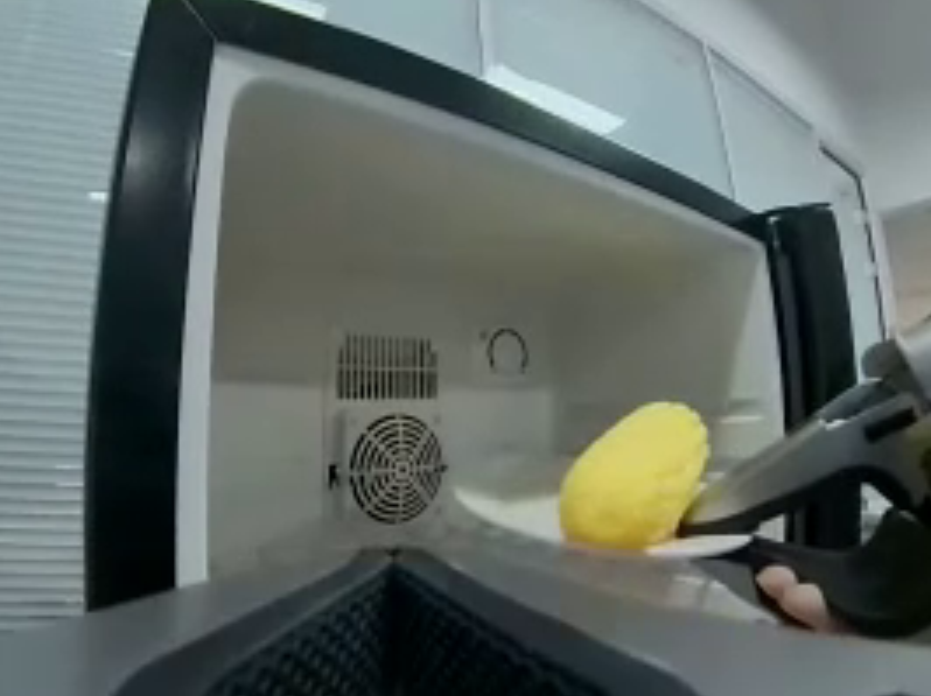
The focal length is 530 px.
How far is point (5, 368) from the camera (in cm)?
62.0
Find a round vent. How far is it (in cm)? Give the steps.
Pixel: (397, 470)
Edges: (395, 414), (395, 522)
Apparent size = 522 - 414 = 108 px
True size: about 7.8 cm
Depth = focal length * true size / apparent size = 530 * 7.8 / 108 = 38.3 cm
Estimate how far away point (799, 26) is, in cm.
241.9
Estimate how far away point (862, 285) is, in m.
2.35
